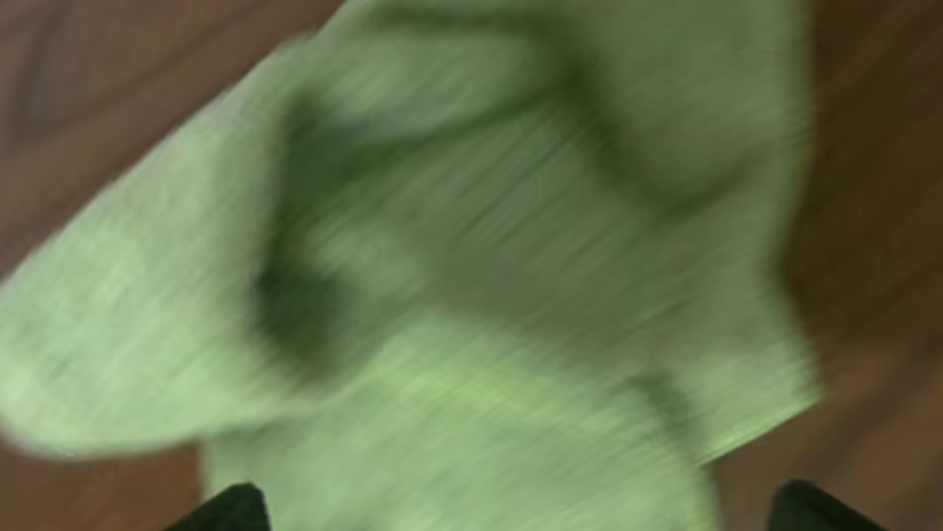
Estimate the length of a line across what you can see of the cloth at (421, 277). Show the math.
Real size ≈ 20.5 cm
Endpoints: (6, 280), (777, 276)
Size in the image = √((777 − 6)² + (280 − 276)²) = 771 px
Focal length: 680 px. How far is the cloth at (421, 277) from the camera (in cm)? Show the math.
Depth = focal length × real size ÷ size in the image = 680 × 20.5 ÷ 771 = 18.1 cm
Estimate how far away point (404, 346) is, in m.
0.168
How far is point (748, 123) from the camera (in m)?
0.165
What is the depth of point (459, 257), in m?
0.165
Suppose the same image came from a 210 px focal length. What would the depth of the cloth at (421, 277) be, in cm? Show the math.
Depth = focal length × real size ÷ size in the image = 210 × 20.5 ÷ 771 = 5.6 cm
